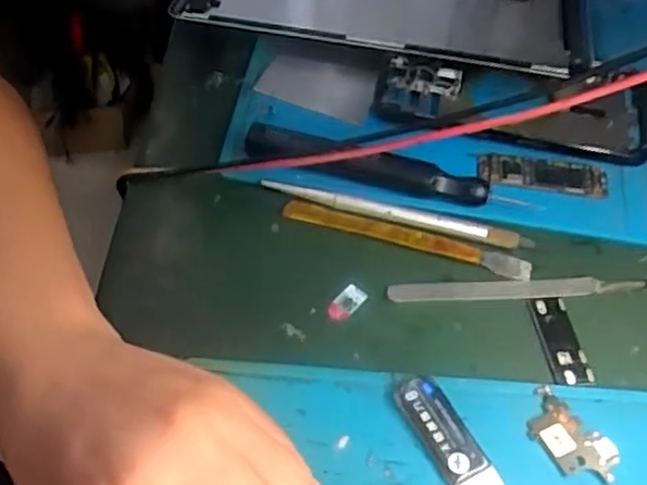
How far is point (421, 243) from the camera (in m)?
0.33
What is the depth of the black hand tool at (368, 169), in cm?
34.8
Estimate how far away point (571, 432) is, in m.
0.27
